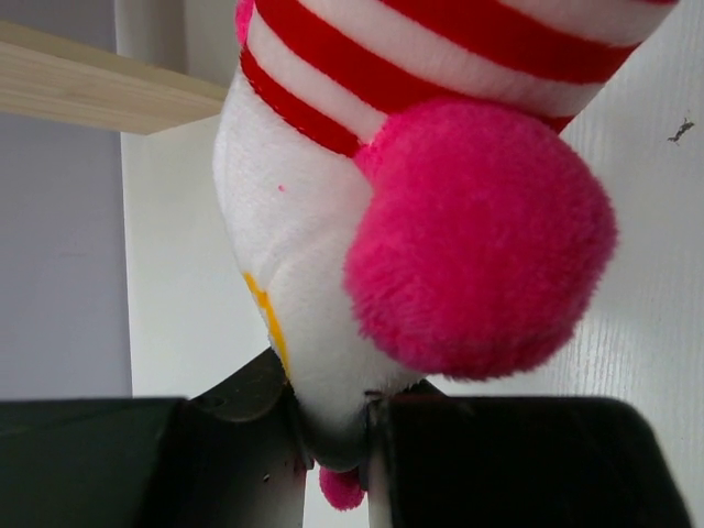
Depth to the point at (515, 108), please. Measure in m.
0.060 m
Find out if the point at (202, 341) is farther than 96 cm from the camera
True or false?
false
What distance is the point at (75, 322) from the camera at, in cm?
57.1 cm
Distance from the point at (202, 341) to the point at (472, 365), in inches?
19.4 in
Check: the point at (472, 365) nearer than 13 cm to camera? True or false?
true
